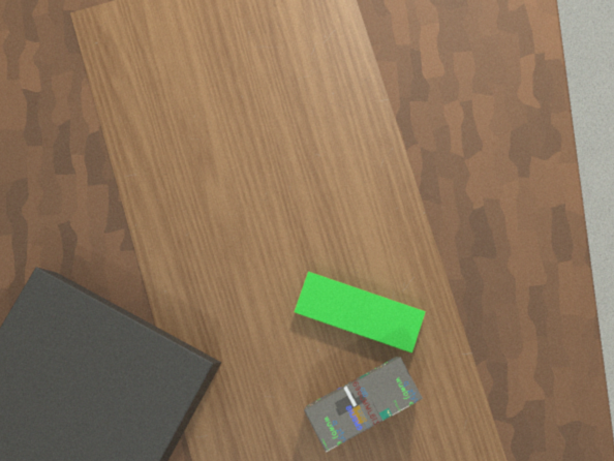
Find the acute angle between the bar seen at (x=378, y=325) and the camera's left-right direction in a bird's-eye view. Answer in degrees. 19
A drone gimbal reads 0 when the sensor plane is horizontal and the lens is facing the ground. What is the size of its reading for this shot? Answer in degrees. 9
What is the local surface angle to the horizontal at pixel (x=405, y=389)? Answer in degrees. 0
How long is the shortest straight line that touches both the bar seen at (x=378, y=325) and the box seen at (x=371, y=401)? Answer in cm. 0.6
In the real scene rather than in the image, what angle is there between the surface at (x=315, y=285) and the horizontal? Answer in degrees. 0
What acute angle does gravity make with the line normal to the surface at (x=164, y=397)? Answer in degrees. 0
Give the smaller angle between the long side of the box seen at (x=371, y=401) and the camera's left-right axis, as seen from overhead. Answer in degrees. 28
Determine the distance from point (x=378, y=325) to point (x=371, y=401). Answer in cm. 5.9
